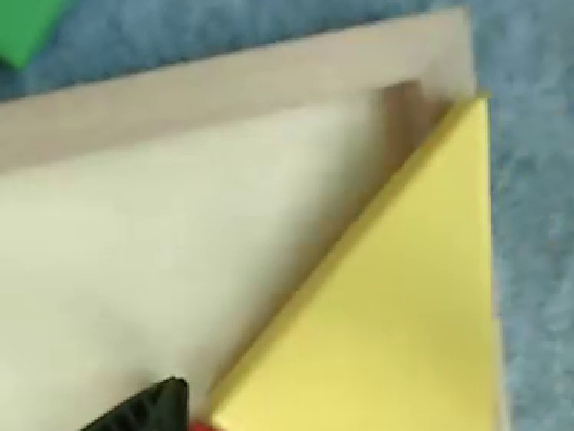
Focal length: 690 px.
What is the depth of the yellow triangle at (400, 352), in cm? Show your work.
Physical size ≈ 4.4 cm
Edge pixels: (245, 354), (496, 352)
Apparent size = √((496 − 245)² + (354 − 352)²) = 251 px
Distance from the camera = focal length × physical size ÷ apparent size = 690 × 4.4 ÷ 251 = 12.1 cm
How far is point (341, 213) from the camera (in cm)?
12.0
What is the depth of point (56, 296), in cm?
11.5
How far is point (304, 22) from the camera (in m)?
0.114
